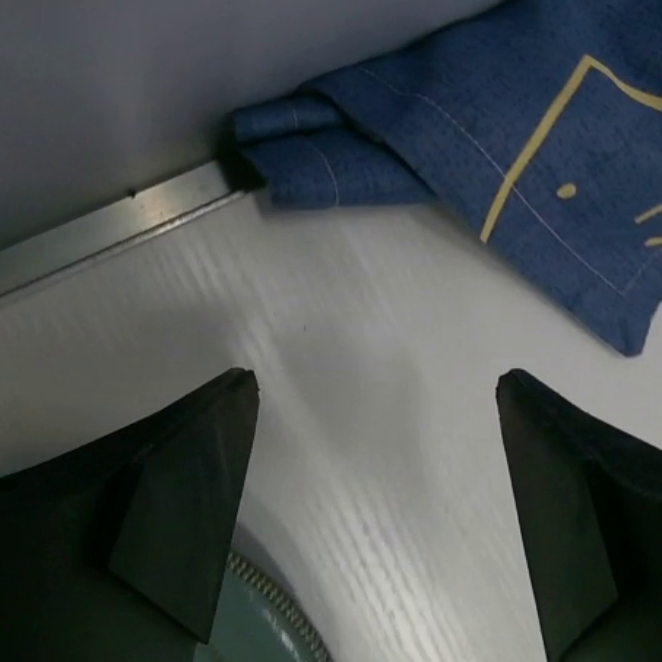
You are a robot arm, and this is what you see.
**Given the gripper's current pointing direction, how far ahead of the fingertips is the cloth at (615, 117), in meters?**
0.098

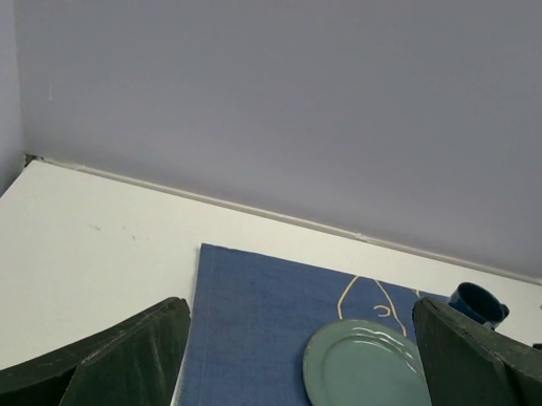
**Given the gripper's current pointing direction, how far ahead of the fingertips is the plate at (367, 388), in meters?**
0.127

